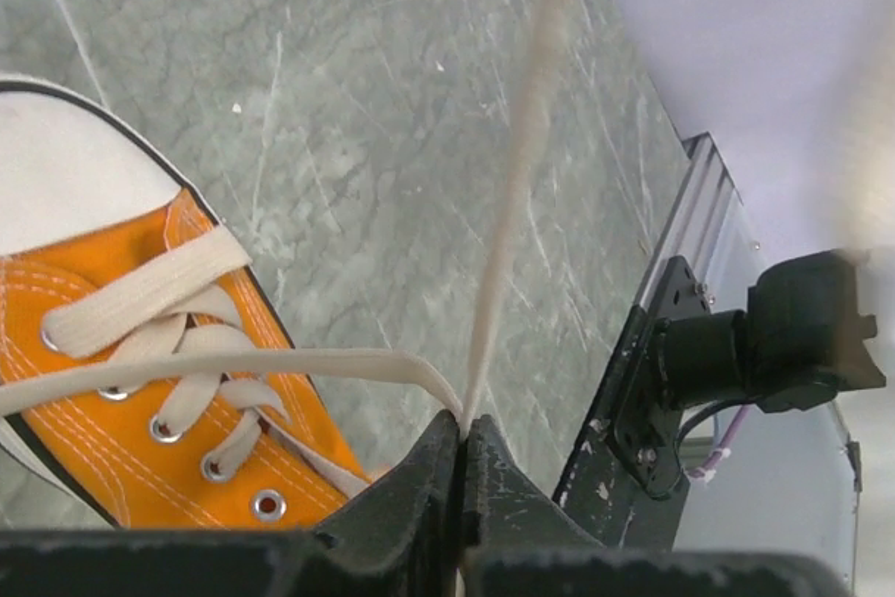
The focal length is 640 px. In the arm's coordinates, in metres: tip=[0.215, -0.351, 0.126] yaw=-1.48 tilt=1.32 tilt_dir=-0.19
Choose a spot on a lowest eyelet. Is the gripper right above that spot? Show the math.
Lowest eyelet: pixel (268, 502)
Where the gripper would land: (311, 452)
Gap right in the image ≈ -0.012 m
Gap up in the image ≈ -0.016 m
Image right, in the arm's axes = (cos(yaw), sin(yaw)) = (cos(-1.48), sin(-1.48)) = (0.091, -0.996)
Image up, in the arm's axes = (-sin(yaw), cos(yaw)) = (0.996, 0.091)
Move = gap right · image right + gap up · image up = -0.012 · (0.091, -0.996) + (-0.016) · (0.996, 0.091) = (-0.017, 0.010) m
Target = tip + move = (0.215, -0.351) + (-0.017, 0.010) = (0.198, -0.341) m
Length of the move = √((-0.017)² + 0.010²) = 0.01972 m
Lined up (within 0.02 m)? 0.01972 < 0.02, so yes
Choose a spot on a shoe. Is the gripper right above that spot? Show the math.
Shoe: pixel (60, 261)
Where the gripper would land: (311, 452)
Gap right in the image ≈ -0.073 m
Gap up in the image ≈ 0.039 m
Image right, in the arm's axes = (cos(yaw), sin(yaw)) = (cos(-1.48), sin(-1.48)) = (0.091, -0.996)
Image up, in the arm's axes = (-sin(yaw), cos(yaw)) = (0.996, 0.091)
Move = gap right · image right + gap up · image up = -0.073 · (0.091, -0.996) + 0.039 · (0.996, 0.091) = (0.032, 0.076) m
Target = tip + move = (0.215, -0.351) + (0.032, 0.076) = (0.247, -0.275) m
Length of the move = √(0.032² + 0.076²) = 0.082 m
Lined up (within 0.02 m)? 0.082 ≥ 0.02, so no
